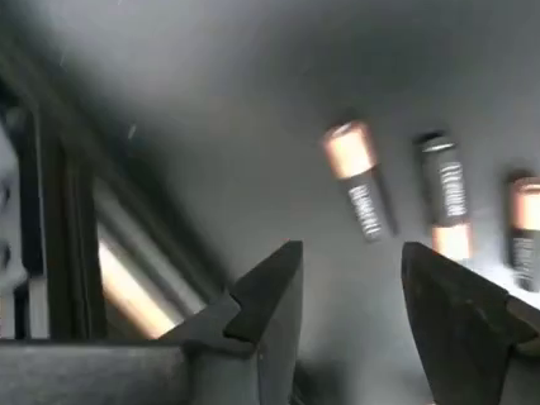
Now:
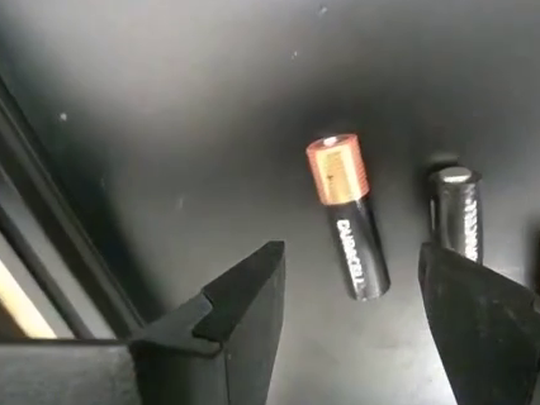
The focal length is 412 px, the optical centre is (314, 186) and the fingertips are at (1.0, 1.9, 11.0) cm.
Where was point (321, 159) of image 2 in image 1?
[336, 141]
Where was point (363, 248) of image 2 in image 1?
[375, 205]
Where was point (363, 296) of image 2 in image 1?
[378, 241]
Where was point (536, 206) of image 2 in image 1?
[503, 156]
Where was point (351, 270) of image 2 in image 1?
[367, 221]
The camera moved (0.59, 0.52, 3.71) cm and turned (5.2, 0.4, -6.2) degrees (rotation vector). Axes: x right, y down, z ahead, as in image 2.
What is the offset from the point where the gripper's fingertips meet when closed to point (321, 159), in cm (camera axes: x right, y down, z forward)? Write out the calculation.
In image 1: (336, 141)
Lens distortion: small
With the camera's turn undone = (336, 141) rotated by (-5.2, -0.4, 6.2) degrees = (336, 181)
Shift in y = 181 - 159 = 22 px
Pixels from centre = 181 - 186 = -5 px
Depth = (focal length * move down - pixels from centre * move ahead) / shift = (412 * 0.52 - (-5) * 3.71) / 22 = (214.24 - (-18.55)) / 22 = 232.79 / 22 = 10.6 cm
Right of the camera = (x - centre x) * depth / focal length = (321 - 314) * 10.6 / 412 = 0.2 cm
Down from the camera = (y - centre y) * depth / focal length = (159 - 186) * 10.6 / 412 = -0.7 cm
From the fingertips = (right, down, depth) - fingertips = (0.2, -0.7, 10.6) - (1.0, 1.9, 11.0) = (-0.8, -2.6, -0.4) cm
Is that point where the fingertips would close? no
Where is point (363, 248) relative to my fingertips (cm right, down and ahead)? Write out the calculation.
In image 1: (375, 205)
Lens distortion: small
With the camera's turn undone = (375, 205) rotated by (-5.2, -0.4, 6.2) degrees = (368, 249)
Shift in x = 368 - 363 = 5 px, too small to triangulate
Depth ≈ 12.4 cm
Right of the camera = (x - centre x) * depth / focal length = (363 - 314) * 12.4 / 412 = 1.5 cm
Down from the camera = (y - centre y) * depth / focal length = (248 - 186) * 12.4 / 412 = 1.9 cm
From the fingertips = (right, down, depth) - fingertips = (1.5, 1.9, 12.4) - (1.0, 1.9, 11.0) = (0.5, 0.0, 1.4) cm
Is that point where the fingertips would close? maybe
